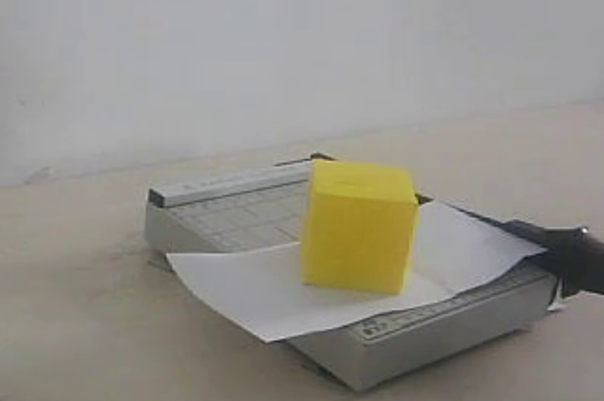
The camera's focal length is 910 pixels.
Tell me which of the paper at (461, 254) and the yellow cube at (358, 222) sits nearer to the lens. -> It's the yellow cube.
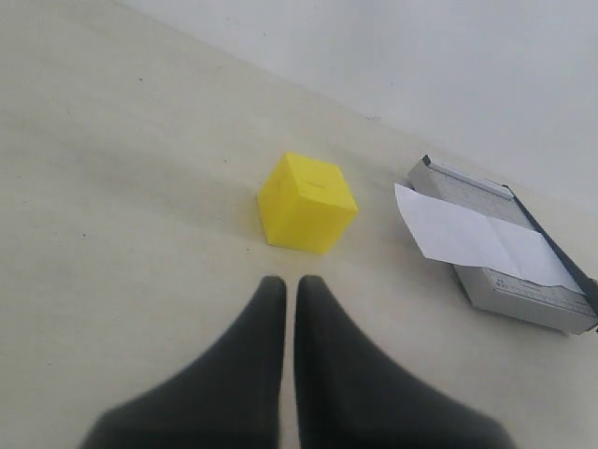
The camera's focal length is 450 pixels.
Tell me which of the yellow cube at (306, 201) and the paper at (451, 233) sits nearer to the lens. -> It's the yellow cube.
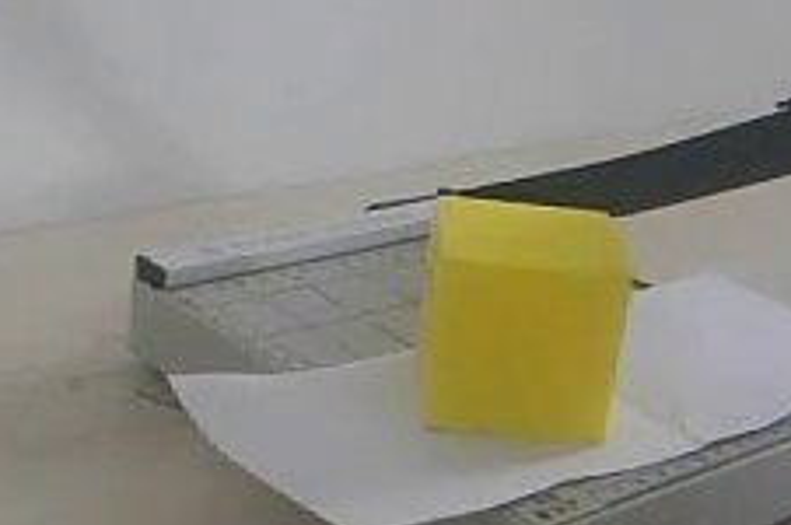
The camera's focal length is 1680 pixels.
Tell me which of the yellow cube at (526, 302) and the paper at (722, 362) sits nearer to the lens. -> It's the yellow cube.
